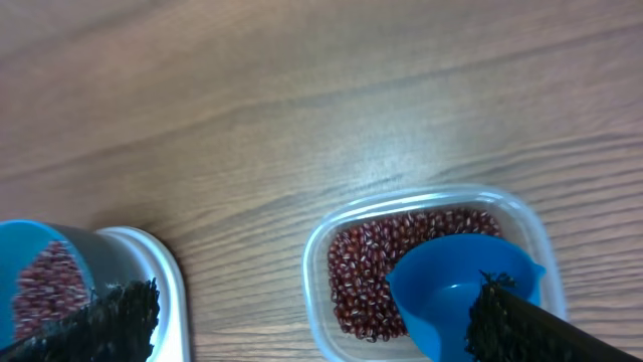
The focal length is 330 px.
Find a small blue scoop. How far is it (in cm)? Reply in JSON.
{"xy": [436, 281], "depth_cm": 23.7}
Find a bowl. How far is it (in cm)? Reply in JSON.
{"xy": [340, 346], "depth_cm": 22.7}
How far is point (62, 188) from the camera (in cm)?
38.6
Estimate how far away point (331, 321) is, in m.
0.24
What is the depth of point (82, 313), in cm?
6.9
